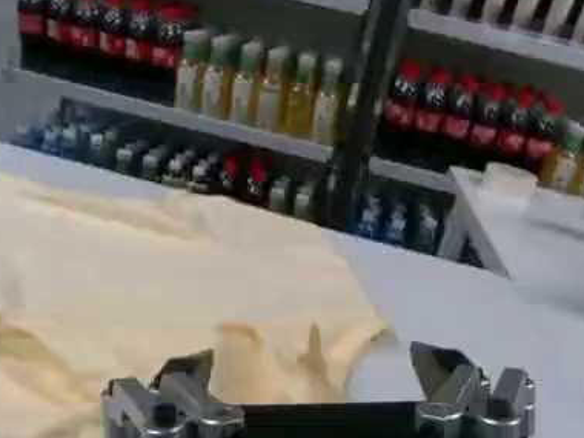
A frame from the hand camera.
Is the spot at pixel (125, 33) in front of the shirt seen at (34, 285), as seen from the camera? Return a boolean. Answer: False
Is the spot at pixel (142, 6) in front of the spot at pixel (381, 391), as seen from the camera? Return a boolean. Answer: False
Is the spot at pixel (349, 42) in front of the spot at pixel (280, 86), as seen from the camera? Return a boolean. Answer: False
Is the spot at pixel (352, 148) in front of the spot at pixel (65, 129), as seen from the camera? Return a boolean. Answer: True
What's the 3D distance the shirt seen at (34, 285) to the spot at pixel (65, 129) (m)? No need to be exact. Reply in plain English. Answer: The shirt seen at (34, 285) and the spot at pixel (65, 129) sit about 1.2 m from each other.
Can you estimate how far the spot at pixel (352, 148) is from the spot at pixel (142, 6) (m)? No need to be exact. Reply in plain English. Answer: The distance separating the spot at pixel (142, 6) and the spot at pixel (352, 148) is roughly 0.6 m.
